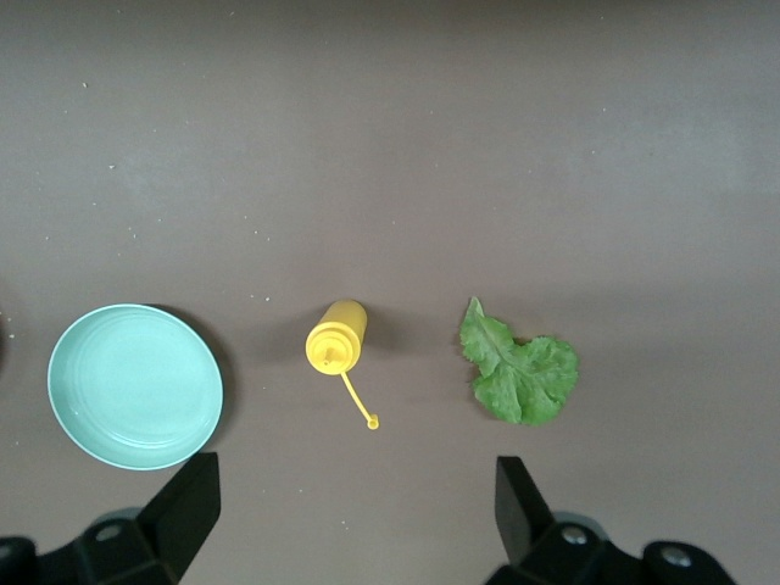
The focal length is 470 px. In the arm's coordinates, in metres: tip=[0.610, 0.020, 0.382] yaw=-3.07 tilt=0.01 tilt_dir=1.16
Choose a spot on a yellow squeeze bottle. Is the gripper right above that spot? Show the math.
Yellow squeeze bottle: at (334, 341)
Going straight down, the gripper lands at: (382, 304)
Gap right in the picture ~ -0.038 m
Gap up in the picture ~ -0.009 m
Picture right, in the arm's axes = (cos(yaw), sin(yaw)) = (cos(-3.07), sin(-3.07)) = (-0.997, -0.072)
Picture up, in the arm's axes = (-sin(yaw), cos(yaw)) = (0.072, -0.997)
Move = gap right * picture right + gap up * picture up = -0.038 * (-0.997, -0.072) + (-0.009) * (0.072, -0.997) = (0.037, 0.012) m
Goal = tip + move = (0.610, 0.020) + (0.037, 0.012) = (0.647, 0.032) m
Distance to move = sqrt(0.037**2 + 0.012**2) = 0.039 m
Lined up (within 0.02 m)? 0.039 >= 0.02, so no
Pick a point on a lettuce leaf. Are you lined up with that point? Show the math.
Lettuce leaf: at (524, 383)
Going straight down, the gripper lands at: (382, 304)
Gap right in the picture ~ 0.166 m
Gap up in the picture ~ -0.095 m
Picture right, in the arm's axes = (cos(yaw), sin(yaw)) = (cos(-3.07), sin(-3.07)) = (-0.997, -0.072)
Picture up, in the arm's axes = (-sin(yaw), cos(yaw)) = (0.072, -0.997)
Move = gap right * picture right + gap up * picture up = 0.166 * (-0.997, -0.072) + (-0.095) * (0.072, -0.997) = (-0.172, 0.083) m
Goal = tip + move = (0.610, 0.020) + (-0.172, 0.083) = (0.438, 0.103) m
Distance to move = sqrt((-0.172)**2 + 0.083**2) = 0.191 m
Lined up (within 0.02 m)? 0.191 >= 0.02, so no
